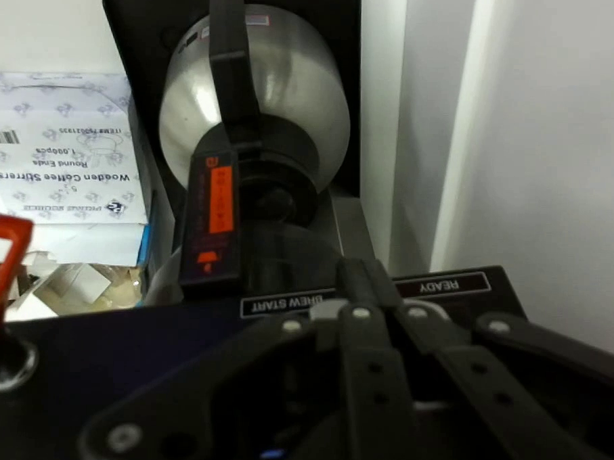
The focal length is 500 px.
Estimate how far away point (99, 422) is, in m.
0.089
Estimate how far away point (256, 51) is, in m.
0.392
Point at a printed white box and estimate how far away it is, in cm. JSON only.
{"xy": [46, 119], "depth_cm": 44.6}
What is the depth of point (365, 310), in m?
0.129
